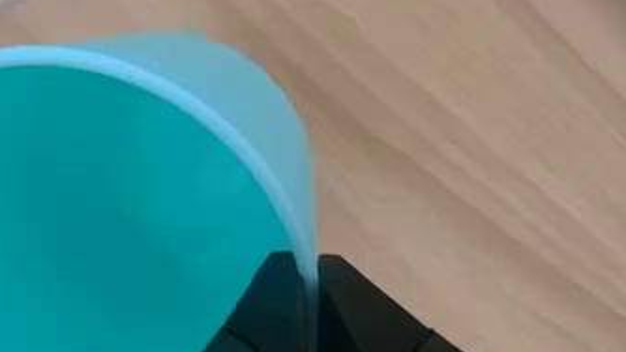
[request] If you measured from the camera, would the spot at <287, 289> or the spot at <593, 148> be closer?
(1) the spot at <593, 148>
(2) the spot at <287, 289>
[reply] 2
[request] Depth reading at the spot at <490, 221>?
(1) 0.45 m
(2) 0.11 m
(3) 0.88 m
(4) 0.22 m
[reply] 4
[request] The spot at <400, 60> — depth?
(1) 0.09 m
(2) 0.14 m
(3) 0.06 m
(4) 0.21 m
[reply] 4
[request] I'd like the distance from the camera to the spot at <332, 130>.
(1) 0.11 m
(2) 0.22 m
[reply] 2
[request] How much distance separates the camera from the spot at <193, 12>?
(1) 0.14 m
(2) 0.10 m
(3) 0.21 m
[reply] 3
